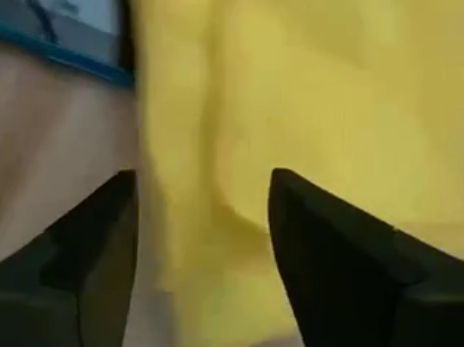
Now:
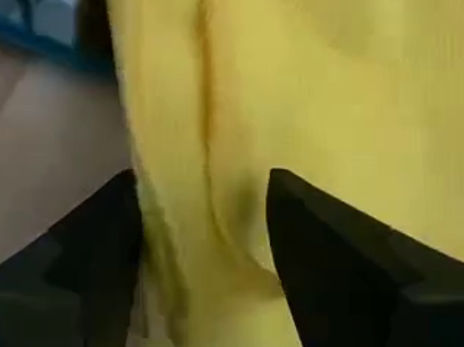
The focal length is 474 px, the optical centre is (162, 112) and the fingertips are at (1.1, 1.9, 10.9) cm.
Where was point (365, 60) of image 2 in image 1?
[358, 64]
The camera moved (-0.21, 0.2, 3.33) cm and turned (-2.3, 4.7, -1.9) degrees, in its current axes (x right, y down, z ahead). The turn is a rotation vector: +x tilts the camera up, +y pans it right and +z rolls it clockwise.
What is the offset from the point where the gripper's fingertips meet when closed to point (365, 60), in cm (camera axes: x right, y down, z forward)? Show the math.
In image 1: (358, 64)
Lens distortion: small
With the camera's turn undone = (358, 64) rotated by (2.3, -4.7, 1.9) degrees = (316, 52)
Disparity in x = 316 − 365 = -49 px
Pixels from centre = 316 − 162 = 154 px
Depth = (focal length × move right − pixels from centre × move ahead) ÷ disparity = (474 × (-0.21) − 154 × 3.33) ÷ (-49) = (-99.54 − 512.82) ÷ (-49) = -612.36 ÷ (-49) = 12.5 cm
Right of the camera = (x − centre x) × depth ÷ focal length = (365 − 162) × 12.5 ÷ 474 = 5.4 cm
Down from the camera = (y − centre y) × depth ÷ focal length = (60 − 112) × 12.5 ÷ 474 = -1.4 cm
From the fingertips = (right, down, depth) − fingertips = (5.4, -1.4, 12.5) − (1.1, 1.9, 10.9) = (4.3, -3.3, 1.6) cm
Would closing now pinch that exact spot? no
